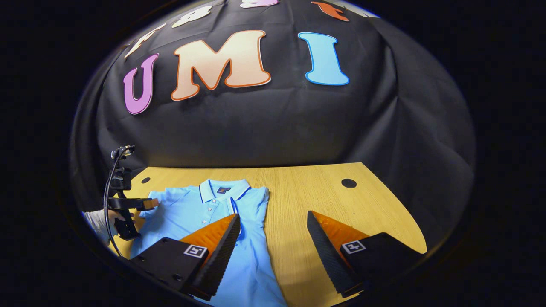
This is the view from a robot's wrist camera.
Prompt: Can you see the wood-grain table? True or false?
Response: true

